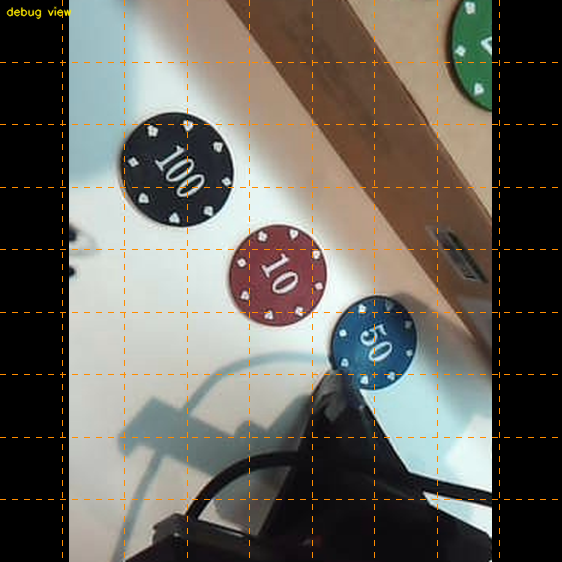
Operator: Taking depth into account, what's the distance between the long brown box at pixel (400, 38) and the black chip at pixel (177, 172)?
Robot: about 8.9cm
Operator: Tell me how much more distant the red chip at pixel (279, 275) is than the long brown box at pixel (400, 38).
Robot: about 6.4cm
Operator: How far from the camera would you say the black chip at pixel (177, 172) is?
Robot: about 25.4cm
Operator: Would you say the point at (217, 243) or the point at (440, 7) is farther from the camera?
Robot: the point at (217, 243)
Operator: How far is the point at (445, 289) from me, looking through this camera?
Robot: about 29.2cm
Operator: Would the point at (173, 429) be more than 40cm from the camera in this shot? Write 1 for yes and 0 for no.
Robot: 0
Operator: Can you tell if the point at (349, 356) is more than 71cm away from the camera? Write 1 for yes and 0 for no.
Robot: 0
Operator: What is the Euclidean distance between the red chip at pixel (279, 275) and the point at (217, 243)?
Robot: about 2.6cm
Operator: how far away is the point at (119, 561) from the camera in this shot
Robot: about 26.4cm
